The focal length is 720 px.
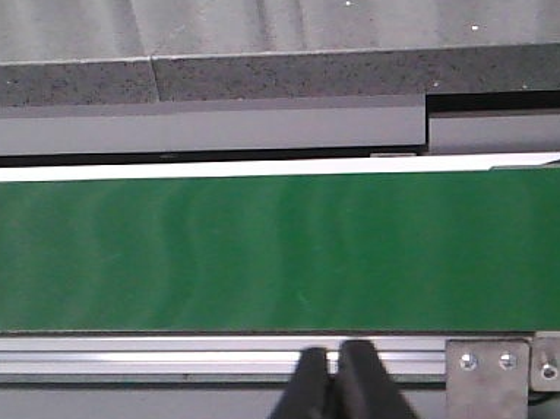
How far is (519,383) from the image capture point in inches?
11.45

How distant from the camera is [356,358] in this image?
4.17 inches

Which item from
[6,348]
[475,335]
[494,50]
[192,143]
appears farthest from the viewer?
[192,143]

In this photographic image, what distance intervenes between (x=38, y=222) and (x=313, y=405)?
0.348 meters

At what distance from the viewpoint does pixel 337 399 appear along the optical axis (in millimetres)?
93

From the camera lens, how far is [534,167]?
410 mm

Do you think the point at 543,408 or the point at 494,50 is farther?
the point at 494,50

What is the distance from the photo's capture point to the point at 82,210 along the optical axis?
16.47 inches

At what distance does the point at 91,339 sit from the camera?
0.317 metres

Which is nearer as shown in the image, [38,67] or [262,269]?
[262,269]

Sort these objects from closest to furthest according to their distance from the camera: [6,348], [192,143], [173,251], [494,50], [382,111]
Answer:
1. [6,348]
2. [173,251]
3. [494,50]
4. [382,111]
5. [192,143]

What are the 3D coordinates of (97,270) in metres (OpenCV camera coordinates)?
(-0.089, 0.030, 0.360)

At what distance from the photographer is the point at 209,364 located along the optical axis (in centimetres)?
31.4

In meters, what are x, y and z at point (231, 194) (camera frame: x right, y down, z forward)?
(-0.028, -0.008, 0.419)

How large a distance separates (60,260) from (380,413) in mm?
310

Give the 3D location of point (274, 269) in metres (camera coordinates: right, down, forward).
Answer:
(-0.003, 0.029, 0.345)

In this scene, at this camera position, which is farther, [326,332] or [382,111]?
[382,111]

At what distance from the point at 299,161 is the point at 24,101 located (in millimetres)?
236

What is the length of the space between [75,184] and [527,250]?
0.269 m

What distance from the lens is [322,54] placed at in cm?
56.8

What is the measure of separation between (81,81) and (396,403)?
0.561 m

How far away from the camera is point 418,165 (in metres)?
0.586

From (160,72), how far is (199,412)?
31.6 cm
